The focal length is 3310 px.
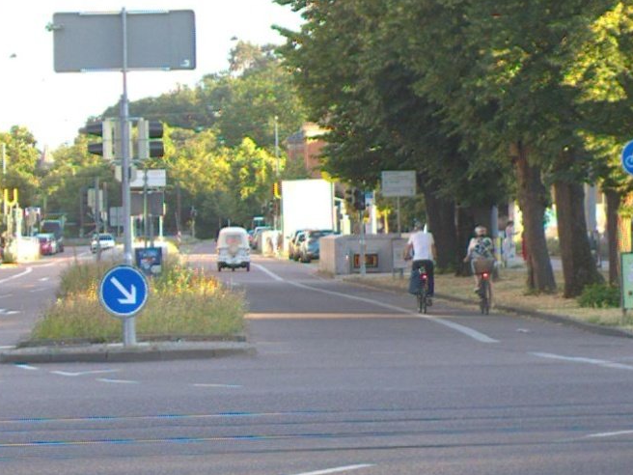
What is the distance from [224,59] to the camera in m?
46.2

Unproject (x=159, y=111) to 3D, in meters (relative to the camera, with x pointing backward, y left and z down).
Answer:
(-46.11, 2.18, -1.75)

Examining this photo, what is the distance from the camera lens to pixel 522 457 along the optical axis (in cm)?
2150

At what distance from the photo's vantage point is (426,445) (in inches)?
901

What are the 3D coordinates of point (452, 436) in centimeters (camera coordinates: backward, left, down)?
(-2343, -96, 140)

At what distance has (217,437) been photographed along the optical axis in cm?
2414

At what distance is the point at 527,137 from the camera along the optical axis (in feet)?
243

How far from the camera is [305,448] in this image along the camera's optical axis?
22849mm

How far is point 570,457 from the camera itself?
70.9 ft

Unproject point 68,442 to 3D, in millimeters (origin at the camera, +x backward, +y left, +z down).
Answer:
(-23982, 1798, 1483)

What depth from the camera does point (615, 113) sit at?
59.4 metres

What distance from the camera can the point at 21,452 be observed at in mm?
23210
